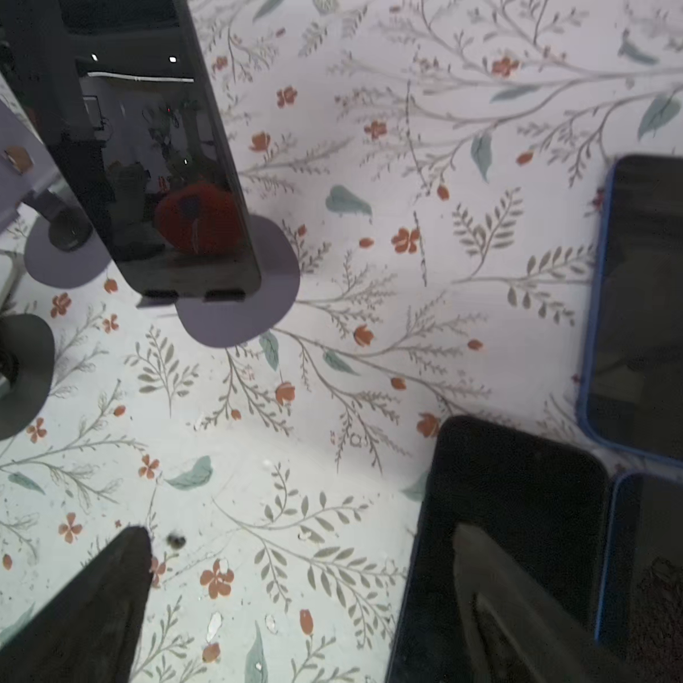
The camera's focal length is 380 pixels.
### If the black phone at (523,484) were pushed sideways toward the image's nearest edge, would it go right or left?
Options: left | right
right

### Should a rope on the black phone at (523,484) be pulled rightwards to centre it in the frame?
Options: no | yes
no

